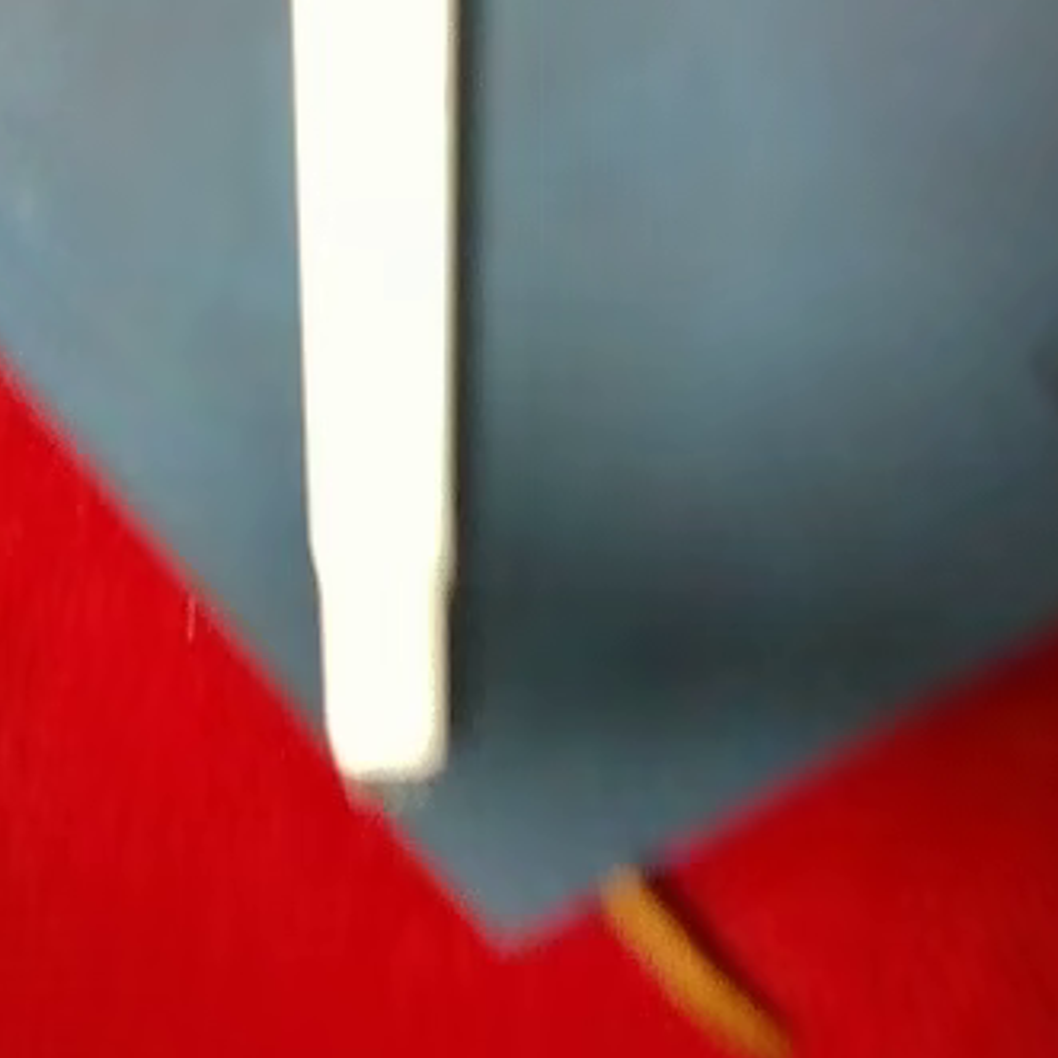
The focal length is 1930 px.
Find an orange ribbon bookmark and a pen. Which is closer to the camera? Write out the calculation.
Orange ribbon bookmark: at (695, 973), depth: about 26.9 cm
Pen: at (375, 276), depth: about 21.7 cm
Comparison: 21.7 < 26.9
Closer: pen
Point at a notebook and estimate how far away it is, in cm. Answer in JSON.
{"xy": [871, 116], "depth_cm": 22.2}
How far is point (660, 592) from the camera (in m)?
0.24
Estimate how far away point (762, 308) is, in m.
0.23
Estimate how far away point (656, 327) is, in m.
0.23
